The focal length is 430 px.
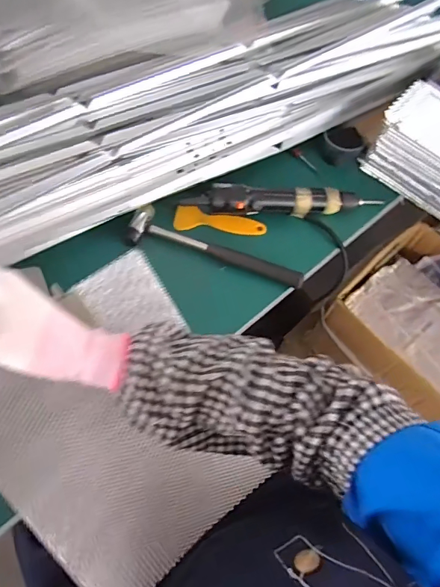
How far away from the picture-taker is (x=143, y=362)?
0.332 metres

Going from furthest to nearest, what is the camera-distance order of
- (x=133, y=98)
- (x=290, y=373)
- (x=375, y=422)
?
(x=133, y=98) → (x=290, y=373) → (x=375, y=422)

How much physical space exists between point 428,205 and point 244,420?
0.474m

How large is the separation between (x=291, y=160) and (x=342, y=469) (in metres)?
0.505

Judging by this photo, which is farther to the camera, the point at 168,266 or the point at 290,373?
the point at 168,266

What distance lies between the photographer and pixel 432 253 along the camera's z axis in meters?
0.788

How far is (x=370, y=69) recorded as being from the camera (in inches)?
25.44

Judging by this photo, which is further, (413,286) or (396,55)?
(413,286)

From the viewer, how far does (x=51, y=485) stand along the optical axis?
0.454 m

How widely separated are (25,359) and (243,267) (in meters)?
0.342

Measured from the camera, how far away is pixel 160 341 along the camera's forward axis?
1.119ft

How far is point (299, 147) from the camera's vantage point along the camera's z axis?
0.669m

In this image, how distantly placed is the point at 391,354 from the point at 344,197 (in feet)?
0.821

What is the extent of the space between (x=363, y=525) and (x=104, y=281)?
1.105ft

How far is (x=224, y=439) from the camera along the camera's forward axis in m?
0.393

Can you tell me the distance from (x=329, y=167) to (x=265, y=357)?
41.1cm

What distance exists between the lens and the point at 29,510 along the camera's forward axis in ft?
1.423

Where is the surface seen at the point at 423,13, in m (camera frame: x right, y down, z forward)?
(0.315, -0.432, 0.664)

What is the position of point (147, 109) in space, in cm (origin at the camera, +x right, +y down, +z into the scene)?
(-9.6, -24.3, 56.0)

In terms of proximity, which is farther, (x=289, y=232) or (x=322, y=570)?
(x=289, y=232)

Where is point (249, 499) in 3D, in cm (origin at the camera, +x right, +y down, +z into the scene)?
(3.7, 25.7, 53.0)

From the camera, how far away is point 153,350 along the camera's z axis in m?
0.335

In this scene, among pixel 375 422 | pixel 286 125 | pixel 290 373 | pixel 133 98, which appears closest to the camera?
pixel 375 422
